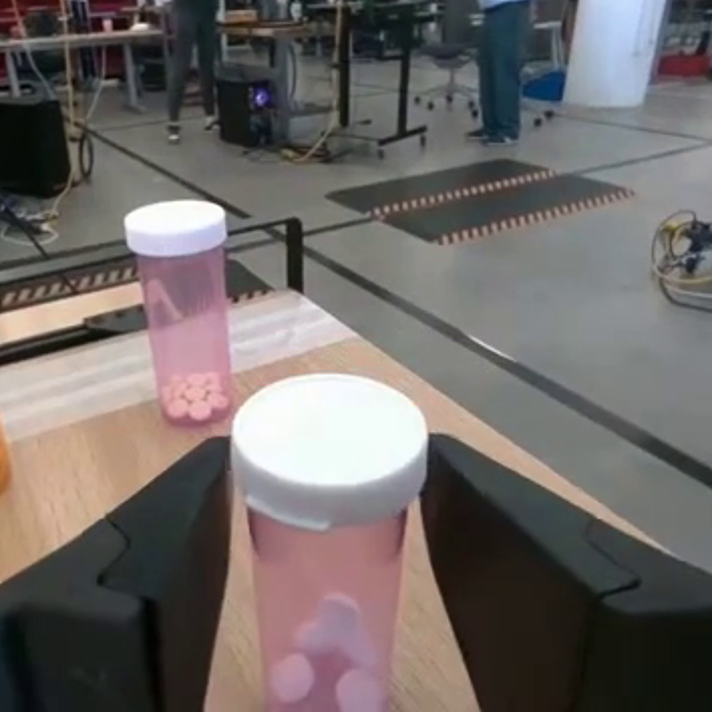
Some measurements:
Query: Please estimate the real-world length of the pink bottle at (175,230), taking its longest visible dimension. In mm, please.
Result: 65 mm.
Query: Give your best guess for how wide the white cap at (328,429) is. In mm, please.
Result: Close to 25 mm.
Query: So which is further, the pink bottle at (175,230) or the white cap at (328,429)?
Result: I think the pink bottle.
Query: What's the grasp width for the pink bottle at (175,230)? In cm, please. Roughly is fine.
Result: Around 2 cm across.
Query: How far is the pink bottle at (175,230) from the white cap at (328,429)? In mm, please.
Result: ~94 mm
